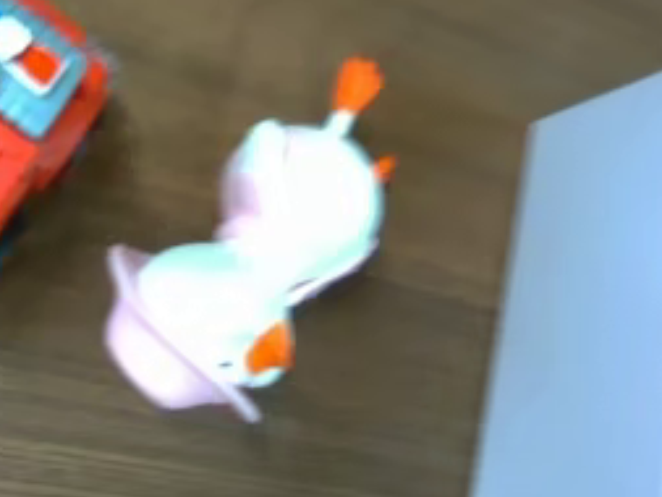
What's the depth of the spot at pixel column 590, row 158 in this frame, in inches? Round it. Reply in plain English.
The range from the camera to the spot at pixel column 590, row 158 is 13 inches.
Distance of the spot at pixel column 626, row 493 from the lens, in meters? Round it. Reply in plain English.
Looking through the camera, the spot at pixel column 626, row 493 is about 0.27 meters away.
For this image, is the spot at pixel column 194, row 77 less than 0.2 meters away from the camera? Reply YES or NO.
NO
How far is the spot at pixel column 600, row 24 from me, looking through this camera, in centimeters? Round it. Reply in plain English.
The camera sees the spot at pixel column 600, row 24 at a depth of 40 centimeters.
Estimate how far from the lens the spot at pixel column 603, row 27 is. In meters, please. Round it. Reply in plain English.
The range from the camera to the spot at pixel column 603, row 27 is 0.40 meters.
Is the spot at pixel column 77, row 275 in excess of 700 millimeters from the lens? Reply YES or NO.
NO
